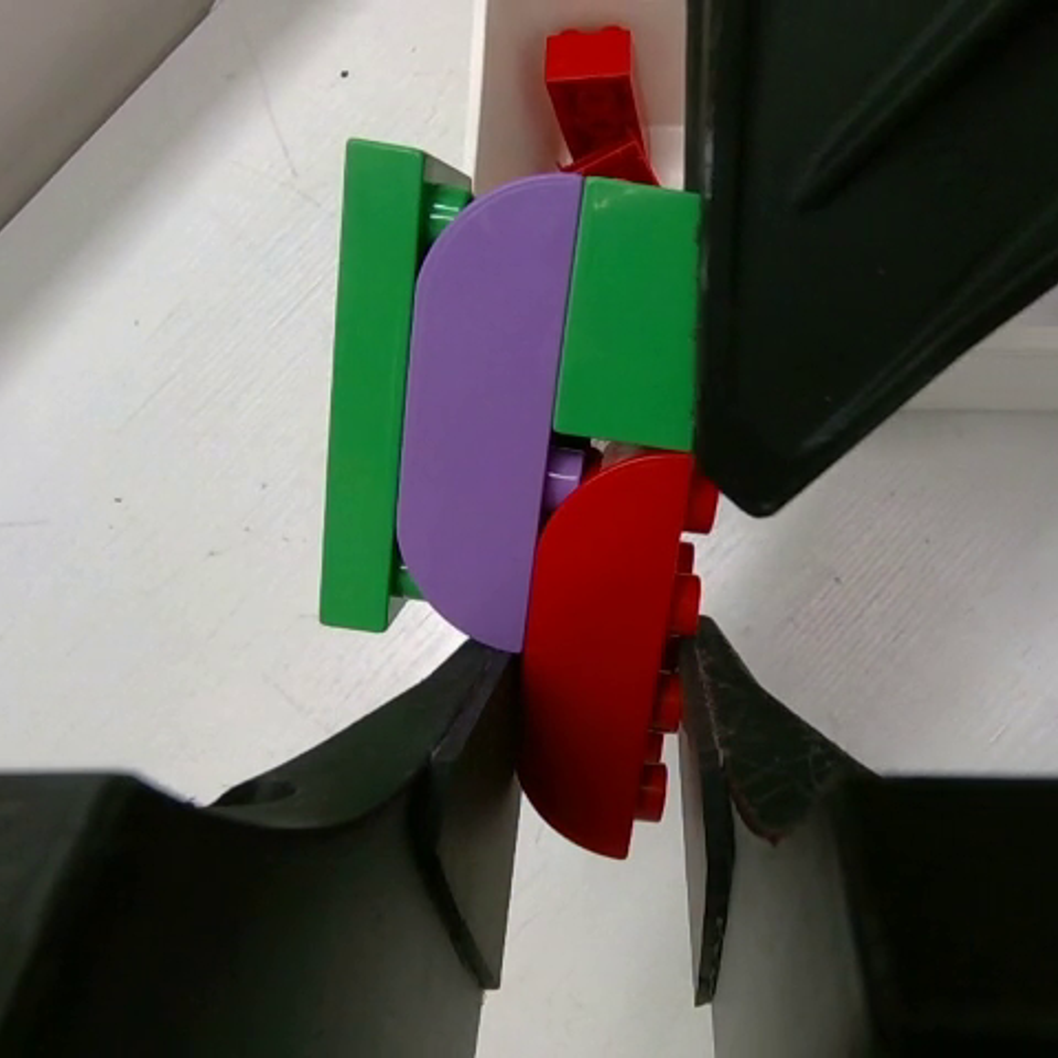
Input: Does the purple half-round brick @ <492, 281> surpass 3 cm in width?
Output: No
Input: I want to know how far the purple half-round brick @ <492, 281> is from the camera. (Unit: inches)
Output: Roughly 4.3 in from the viewpoint.
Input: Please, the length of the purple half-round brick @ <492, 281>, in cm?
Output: Maybe 5.8 cm.
